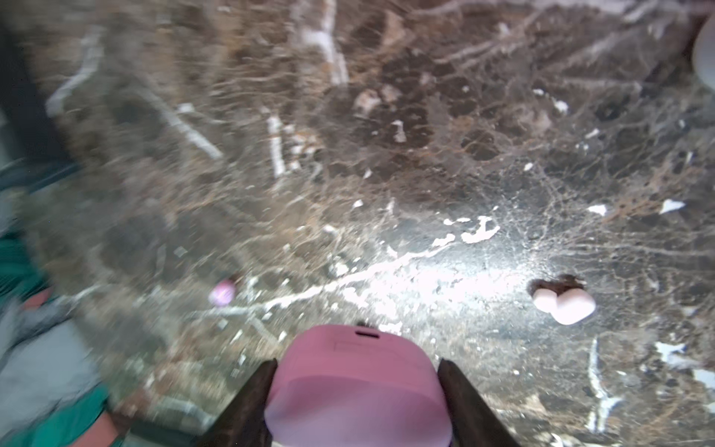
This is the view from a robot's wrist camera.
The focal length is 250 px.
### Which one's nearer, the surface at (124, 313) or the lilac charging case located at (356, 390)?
the lilac charging case located at (356, 390)

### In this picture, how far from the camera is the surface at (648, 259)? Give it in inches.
about 5.2 in

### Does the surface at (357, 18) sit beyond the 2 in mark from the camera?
yes

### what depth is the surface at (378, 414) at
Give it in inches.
about 2.8 in

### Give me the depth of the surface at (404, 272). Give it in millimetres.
about 179 mm

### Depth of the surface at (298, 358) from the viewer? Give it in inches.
about 3.0 in

